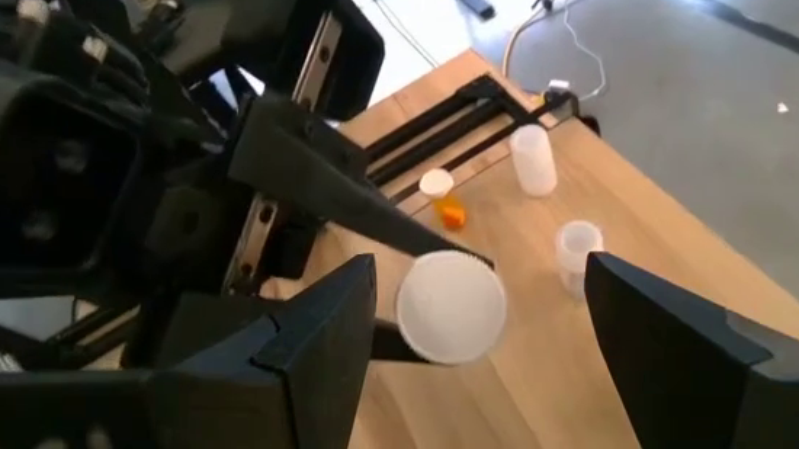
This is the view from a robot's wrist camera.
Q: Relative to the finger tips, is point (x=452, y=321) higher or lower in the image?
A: In the image, point (x=452, y=321) appears lower than the finger tips.
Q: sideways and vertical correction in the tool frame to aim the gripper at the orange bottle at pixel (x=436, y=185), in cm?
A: Shift 1.7 centimeters to the left and 7.7 centimeters down.
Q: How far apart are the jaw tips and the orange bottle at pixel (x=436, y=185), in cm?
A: That's about 28.0 centimeters.
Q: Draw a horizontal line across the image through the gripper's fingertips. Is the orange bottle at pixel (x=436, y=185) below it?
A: No.
